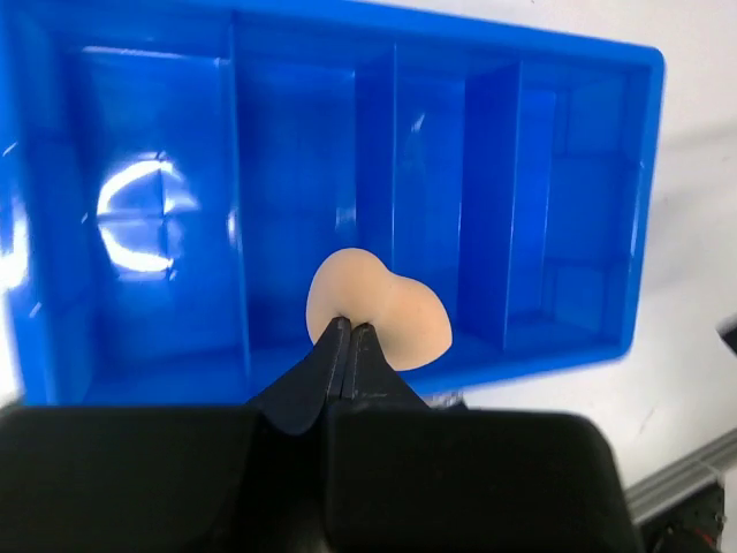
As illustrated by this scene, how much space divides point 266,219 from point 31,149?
0.123 metres

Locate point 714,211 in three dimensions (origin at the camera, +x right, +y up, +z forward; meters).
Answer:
(0.341, 0.068, 0.441)

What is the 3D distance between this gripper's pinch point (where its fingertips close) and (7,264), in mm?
136

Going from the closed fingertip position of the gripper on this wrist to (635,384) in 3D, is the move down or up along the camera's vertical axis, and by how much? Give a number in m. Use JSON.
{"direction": "down", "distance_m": 0.087}

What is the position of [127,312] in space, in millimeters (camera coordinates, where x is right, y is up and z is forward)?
(-140, -19, 261)

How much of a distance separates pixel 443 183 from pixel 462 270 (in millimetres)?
63

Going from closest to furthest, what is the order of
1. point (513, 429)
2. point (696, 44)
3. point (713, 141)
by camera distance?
1. point (513, 429)
2. point (696, 44)
3. point (713, 141)

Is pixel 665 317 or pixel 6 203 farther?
pixel 665 317

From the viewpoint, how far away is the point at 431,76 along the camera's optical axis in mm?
296

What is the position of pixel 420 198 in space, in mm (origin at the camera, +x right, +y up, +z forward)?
(36, 57, 315)

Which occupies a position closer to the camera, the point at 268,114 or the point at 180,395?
the point at 180,395

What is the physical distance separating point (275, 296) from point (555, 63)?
0.225m

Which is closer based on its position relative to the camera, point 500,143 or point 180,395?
point 180,395

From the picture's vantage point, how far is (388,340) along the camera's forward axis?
5.95 inches

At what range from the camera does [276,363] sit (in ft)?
0.859

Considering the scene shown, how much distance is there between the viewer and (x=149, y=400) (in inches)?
8.84

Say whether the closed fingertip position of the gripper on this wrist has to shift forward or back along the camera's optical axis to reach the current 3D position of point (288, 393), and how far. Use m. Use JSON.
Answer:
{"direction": "back", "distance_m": 0.063}

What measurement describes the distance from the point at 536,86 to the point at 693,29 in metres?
0.184

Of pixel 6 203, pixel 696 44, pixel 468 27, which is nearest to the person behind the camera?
pixel 6 203

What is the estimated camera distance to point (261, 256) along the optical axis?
0.281 meters

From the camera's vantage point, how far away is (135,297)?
0.261 meters

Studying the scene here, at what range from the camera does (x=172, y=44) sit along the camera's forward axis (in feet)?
0.773

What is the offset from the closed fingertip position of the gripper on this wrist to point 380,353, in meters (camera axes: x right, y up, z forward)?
(0.009, -0.001, -0.036)

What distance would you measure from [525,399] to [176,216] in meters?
0.316

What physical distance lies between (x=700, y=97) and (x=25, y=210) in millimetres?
508

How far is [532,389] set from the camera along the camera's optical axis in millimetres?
396

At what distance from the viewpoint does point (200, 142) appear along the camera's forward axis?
0.256 metres
